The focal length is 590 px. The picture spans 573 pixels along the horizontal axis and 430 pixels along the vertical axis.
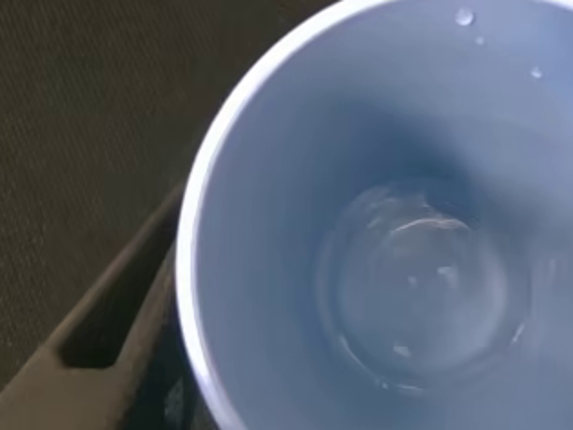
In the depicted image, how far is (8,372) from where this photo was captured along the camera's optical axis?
0.183m

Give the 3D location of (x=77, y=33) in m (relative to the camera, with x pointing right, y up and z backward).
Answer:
(-0.065, 0.058, -0.201)

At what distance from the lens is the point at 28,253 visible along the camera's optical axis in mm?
190

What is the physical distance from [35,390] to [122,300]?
0.062 feet

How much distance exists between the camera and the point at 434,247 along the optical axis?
146 mm

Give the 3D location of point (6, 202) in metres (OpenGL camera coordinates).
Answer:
(-0.082, 0.004, -0.194)

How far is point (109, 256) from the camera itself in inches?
7.34

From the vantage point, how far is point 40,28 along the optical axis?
20.3cm

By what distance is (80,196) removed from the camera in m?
0.191

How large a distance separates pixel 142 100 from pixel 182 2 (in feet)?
0.116

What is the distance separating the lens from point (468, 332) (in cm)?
14.1

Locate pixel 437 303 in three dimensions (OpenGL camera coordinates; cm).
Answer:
(3.8, -2.2, -14.4)

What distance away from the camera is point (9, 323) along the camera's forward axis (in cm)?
18.6

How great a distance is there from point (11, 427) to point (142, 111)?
129 millimetres

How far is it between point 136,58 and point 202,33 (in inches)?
0.87

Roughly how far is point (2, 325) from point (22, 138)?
56mm

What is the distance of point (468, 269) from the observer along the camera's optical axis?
0.472ft
